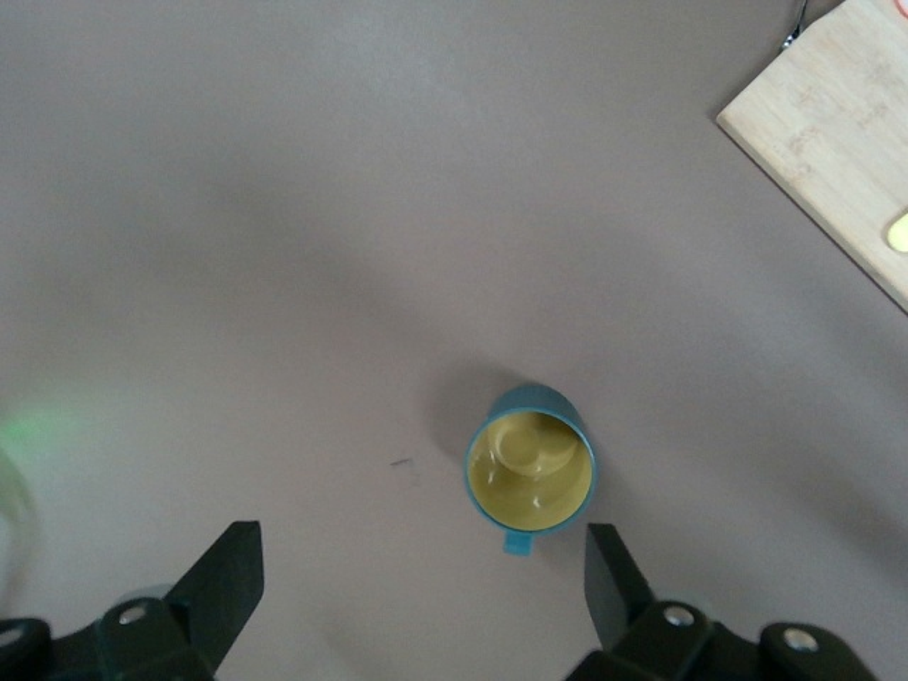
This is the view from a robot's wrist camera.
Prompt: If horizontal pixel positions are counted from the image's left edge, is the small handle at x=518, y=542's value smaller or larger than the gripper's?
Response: Larger.

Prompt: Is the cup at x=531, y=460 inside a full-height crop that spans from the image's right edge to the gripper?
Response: Yes.

